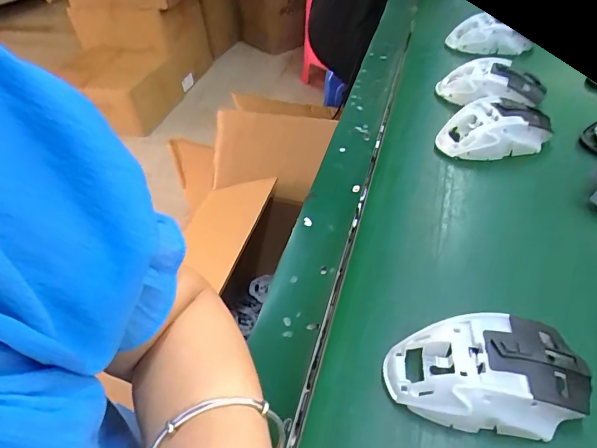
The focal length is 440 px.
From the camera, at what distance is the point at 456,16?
69.6 centimetres

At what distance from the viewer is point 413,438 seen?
26.0cm

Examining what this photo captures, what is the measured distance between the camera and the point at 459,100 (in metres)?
0.50

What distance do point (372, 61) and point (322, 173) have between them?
237 millimetres

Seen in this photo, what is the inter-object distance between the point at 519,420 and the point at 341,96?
108.7 cm

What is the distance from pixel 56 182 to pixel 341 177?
0.937ft

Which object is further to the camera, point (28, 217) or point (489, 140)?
point (489, 140)

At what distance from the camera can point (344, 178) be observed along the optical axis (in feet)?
1.40

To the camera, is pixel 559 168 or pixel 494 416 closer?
pixel 494 416

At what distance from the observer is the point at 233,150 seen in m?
1.03

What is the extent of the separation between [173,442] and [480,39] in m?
0.59

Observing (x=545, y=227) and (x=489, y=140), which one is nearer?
(x=545, y=227)

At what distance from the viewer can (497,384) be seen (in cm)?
24.6

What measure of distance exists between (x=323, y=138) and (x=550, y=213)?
54.1 centimetres

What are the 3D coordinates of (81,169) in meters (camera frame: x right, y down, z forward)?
(-0.093, -0.023, 0.187)

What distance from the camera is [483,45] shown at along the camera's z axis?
1.919ft

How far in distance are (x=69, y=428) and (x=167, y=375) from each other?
7.3cm

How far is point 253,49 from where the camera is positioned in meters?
1.92

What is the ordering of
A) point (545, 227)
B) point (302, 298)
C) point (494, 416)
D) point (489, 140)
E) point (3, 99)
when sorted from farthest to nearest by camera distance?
1. point (489, 140)
2. point (545, 227)
3. point (302, 298)
4. point (494, 416)
5. point (3, 99)

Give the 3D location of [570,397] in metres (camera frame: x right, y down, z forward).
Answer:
(0.153, 0.098, 0.246)

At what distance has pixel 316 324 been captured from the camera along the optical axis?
0.31 meters

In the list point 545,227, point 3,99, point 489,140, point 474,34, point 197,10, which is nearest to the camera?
point 3,99

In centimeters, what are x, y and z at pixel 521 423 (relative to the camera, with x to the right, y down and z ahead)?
(12.6, 11.3, 24.6)
